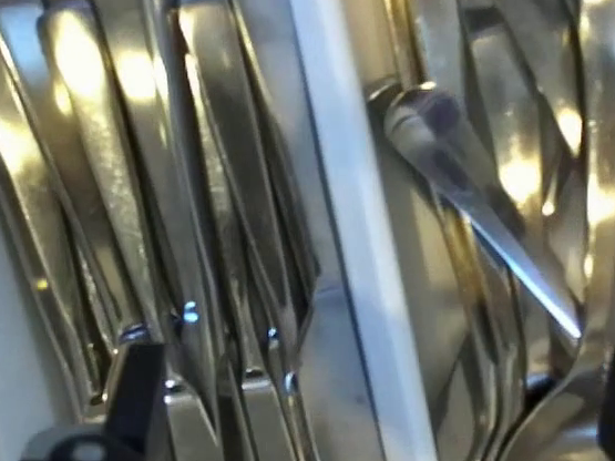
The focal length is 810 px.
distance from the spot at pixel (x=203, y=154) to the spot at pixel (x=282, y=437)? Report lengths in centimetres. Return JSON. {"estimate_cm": 9.2}
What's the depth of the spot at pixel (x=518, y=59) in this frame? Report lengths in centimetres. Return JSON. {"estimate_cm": 25.1}
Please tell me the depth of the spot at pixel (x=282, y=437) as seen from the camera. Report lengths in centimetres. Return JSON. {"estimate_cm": 25.5}
